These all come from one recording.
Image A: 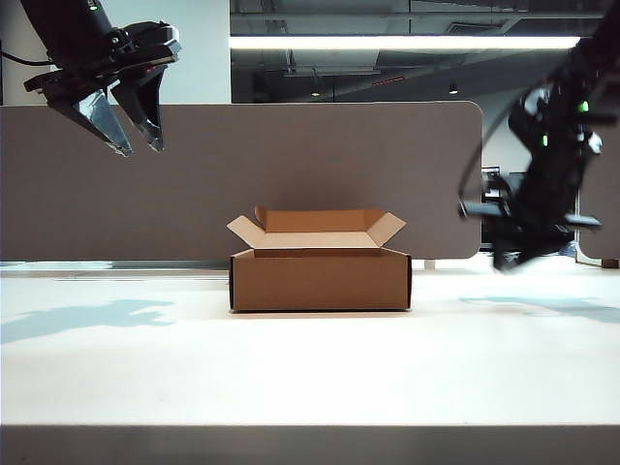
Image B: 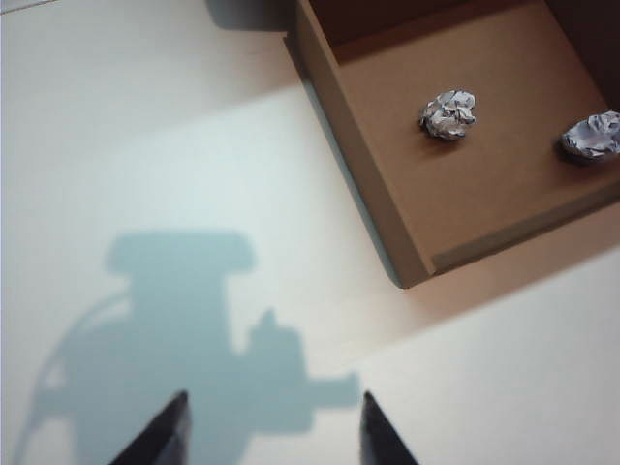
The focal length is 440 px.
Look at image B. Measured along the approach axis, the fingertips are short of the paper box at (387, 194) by 16.1 centimetres.
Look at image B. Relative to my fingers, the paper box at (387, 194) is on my right.
